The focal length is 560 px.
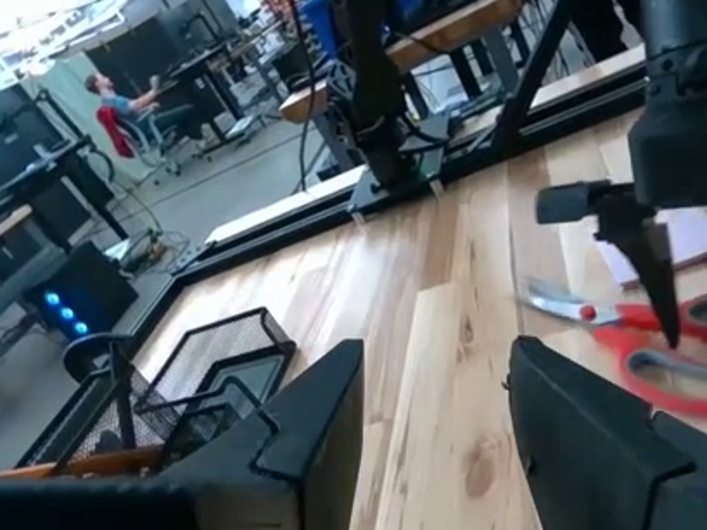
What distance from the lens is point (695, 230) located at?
38.3 centimetres

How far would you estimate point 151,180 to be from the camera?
509.2cm

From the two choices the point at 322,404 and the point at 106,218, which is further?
the point at 106,218

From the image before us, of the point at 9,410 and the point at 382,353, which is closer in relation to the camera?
the point at 382,353

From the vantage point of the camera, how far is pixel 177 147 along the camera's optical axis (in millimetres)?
5257

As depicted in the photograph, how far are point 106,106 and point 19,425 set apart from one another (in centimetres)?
285.0

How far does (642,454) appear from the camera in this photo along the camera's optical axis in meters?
0.061

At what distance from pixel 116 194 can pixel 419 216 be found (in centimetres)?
477.4

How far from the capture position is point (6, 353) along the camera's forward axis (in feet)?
11.886

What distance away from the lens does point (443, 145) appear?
69.5 centimetres

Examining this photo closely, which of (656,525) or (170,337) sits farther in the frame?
(170,337)

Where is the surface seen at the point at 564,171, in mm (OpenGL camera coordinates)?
(215, 95, -555)

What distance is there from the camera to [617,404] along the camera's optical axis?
0.243ft

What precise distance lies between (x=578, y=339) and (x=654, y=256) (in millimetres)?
83

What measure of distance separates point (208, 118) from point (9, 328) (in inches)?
99.22

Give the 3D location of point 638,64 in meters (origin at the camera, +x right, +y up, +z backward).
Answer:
(0.326, 0.230, -0.617)

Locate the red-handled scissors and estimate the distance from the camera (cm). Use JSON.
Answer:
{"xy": [650, 327], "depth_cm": 34.0}

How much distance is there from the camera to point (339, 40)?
61.7 cm
